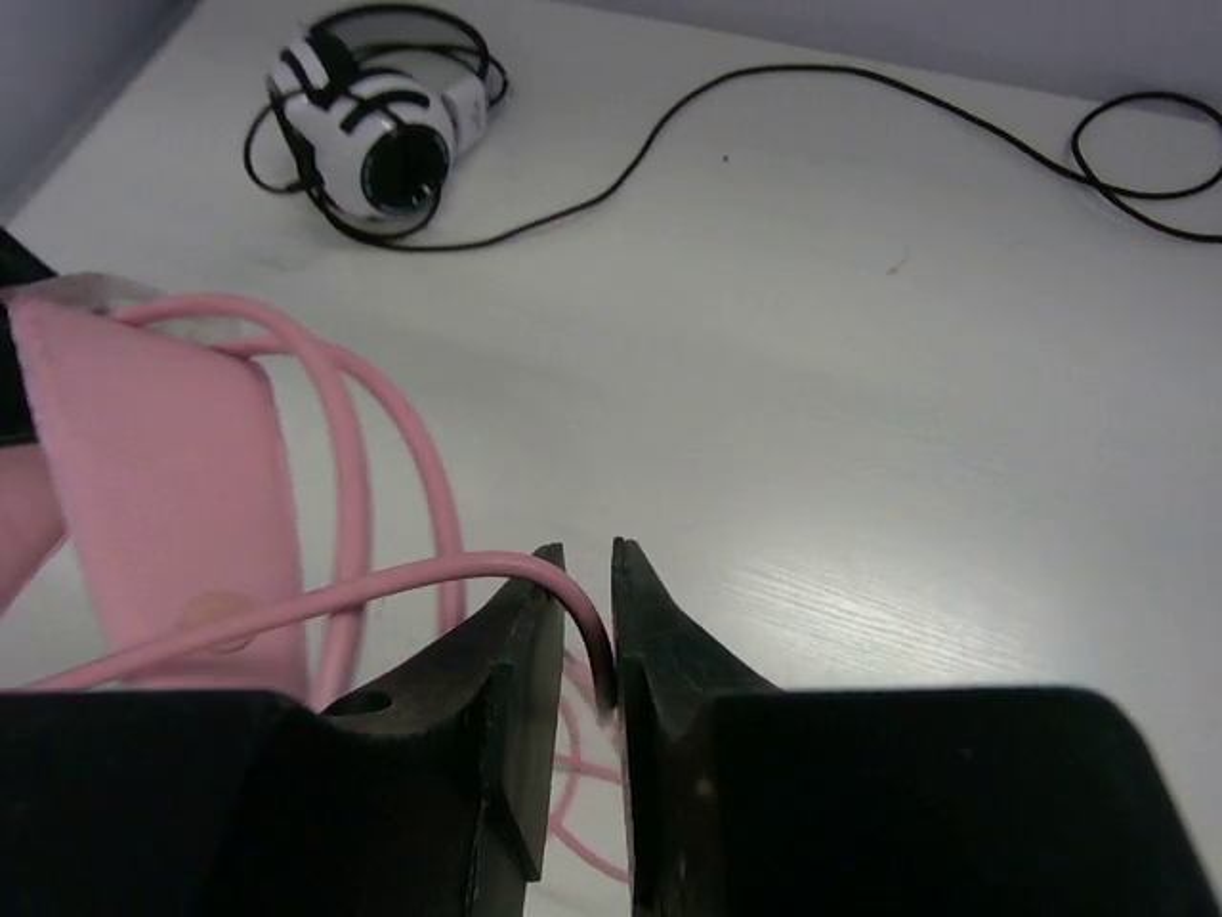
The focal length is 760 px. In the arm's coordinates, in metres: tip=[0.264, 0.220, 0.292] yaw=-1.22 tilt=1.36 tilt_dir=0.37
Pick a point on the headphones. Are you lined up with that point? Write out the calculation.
Headphones: pixel (375, 138)
Spot straight below the gripper: (655, 746)
Error right in the picture ≈ -0.157 m
Error up in the picture ≈ 0.346 m
Picture right, in the arm's axes = (cos(yaw), sin(yaw)) = (cos(-1.22), sin(-1.22)) = (0.344, -0.939)
Picture up, in the arm's axes = (-sin(yaw), cos(yaw)) = (0.939, 0.344)
Move = error right × picture right + error up × picture up = -0.157 × (0.344, -0.939) + 0.346 × (0.939, 0.344) = (0.271, 0.266) m
New position = tip + move = (0.264, 0.220) + (0.271, 0.266) = (0.535, 0.486) m
Length of the move = √(0.271² + 0.266²) = 0.380 m
Lined up (within 0.02 m)? 0.380 ≥ 0.02, so no
